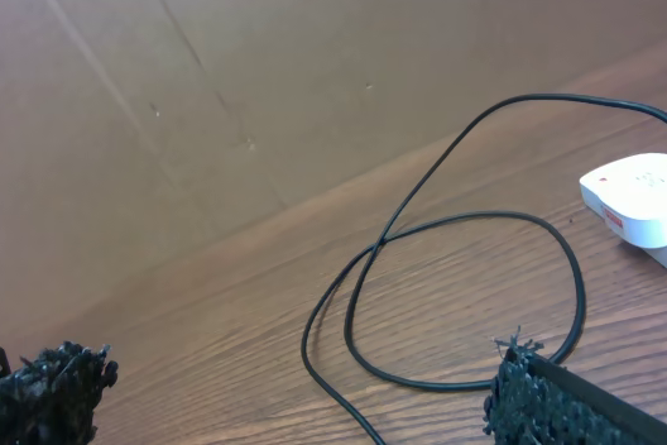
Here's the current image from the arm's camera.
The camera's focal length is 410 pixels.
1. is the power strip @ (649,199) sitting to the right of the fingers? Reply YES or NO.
YES.
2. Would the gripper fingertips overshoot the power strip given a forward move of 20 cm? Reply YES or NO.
YES.
